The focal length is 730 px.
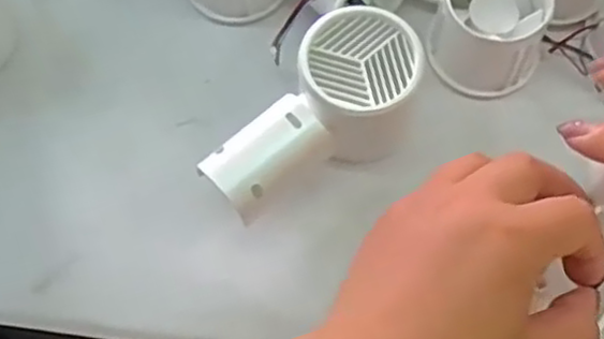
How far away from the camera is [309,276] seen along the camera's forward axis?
35.2cm

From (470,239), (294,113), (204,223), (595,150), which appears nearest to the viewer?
(470,239)

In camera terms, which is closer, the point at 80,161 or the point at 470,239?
the point at 470,239

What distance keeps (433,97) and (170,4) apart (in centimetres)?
15.2

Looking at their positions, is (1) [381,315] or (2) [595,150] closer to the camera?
(1) [381,315]

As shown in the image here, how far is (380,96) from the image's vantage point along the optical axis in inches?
12.73

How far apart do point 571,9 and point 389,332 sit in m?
0.219

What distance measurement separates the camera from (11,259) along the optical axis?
352mm

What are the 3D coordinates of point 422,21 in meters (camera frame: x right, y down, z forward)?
(0.064, -0.078, 0.381)

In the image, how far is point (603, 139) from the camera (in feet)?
0.935

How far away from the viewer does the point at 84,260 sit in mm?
350

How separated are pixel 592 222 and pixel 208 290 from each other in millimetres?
172

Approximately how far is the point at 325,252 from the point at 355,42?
101mm

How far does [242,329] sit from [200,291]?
26mm

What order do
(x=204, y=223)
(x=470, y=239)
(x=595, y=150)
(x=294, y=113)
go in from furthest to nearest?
(x=204, y=223) > (x=294, y=113) > (x=595, y=150) > (x=470, y=239)

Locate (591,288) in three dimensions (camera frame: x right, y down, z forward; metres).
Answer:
(0.119, 0.049, 0.297)

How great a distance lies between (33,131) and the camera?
1.265 ft

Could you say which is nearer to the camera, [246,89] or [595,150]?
[595,150]

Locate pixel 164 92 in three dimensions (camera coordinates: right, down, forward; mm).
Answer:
(-71, -40, 386)

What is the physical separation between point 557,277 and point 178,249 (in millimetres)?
171

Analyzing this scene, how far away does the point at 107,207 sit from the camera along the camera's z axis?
360 mm

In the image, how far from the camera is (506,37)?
342 millimetres

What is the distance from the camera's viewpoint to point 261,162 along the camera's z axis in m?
0.316
